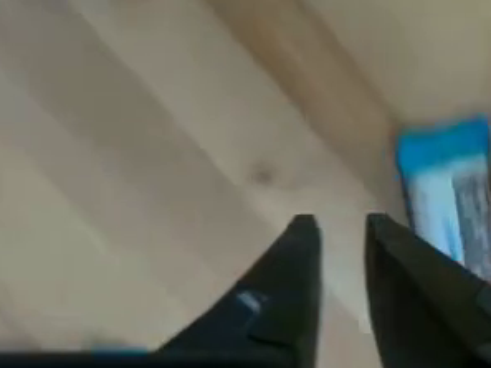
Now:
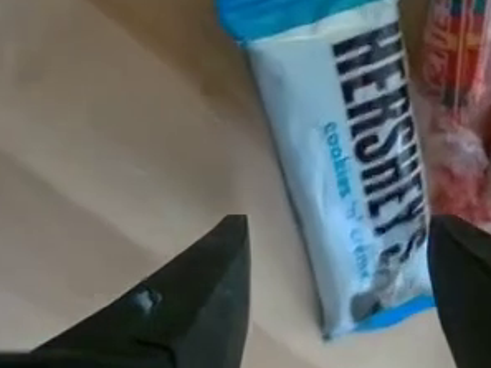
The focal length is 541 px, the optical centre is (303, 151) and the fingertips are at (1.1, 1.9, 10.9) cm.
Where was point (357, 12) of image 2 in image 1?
[466, 163]
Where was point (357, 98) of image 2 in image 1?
[464, 209]
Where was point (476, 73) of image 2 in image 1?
out of view
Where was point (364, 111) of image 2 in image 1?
[467, 217]
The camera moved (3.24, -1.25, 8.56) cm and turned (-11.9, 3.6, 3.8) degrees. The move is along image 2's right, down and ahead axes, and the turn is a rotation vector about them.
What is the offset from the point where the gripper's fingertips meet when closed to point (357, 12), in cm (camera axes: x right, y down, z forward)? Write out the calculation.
Same point in image 1: (466, 163)
Lens distortion: small
Corrected for the turn = (466, 163) rotated by (11.9, -3.6, -3.8) degrees = (429, 40)
Parallax in x = 429 - 357 = 72 px
Pixels from centre = 429 - 303 = 126 px
Depth = (focal length * move right - pixels from centre * move ahead) / parallax = (541 * 3.24 - 126 * 8.56) / 72 = (1752.84 - 1078.56) / 72 = 674.28 / 72 = 9.4 cm
Right of the camera = (x - centre x) * depth / focal length = (357 - 303) * 9.4 / 541 = 0.9 cm
Down from the camera = (y - centre y) * depth / focal length = (12 - 151) * 9.4 / 541 = -2.4 cm
Offset = (right, down, depth) - fingertips = (0.9, -2.4, 9.4) - (1.1, 1.9, 10.9) = (-0.2, -4.3, -1.5) cm
Between the fingers? no
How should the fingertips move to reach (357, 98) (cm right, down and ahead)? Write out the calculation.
Same point in image 1: (464, 209)
Lens distortion: small
Corrected for the turn = (464, 209) rotated by (11.9, -3.6, -3.8) degrees = (427, 87)
Parallax in x = 427 - 357 = 70 px
Pixels from centre = 427 - 303 = 124 px
Depth = (focal length * move right - pixels from centre * move ahead) / parallax = (541 * 3.24 - 124 * 8.56) / 70 = (1752.84 - 1061.44) / 70 = 691.4 / 70 = 9.9 cm
Right of the camera = (x - centre x) * depth / focal length = (357 - 303) * 9.9 / 541 = 1.0 cm
Down from the camera = (y - centre y) * depth / focal length = (98 - 151) * 9.9 / 541 = -1.0 cm
Offset = (right, down, depth) - fingertips = (1.0, -1.0, 9.9) - (1.1, 1.9, 10.9) = (-0.1, -2.9, -1.0) cm
Between the fingers? no
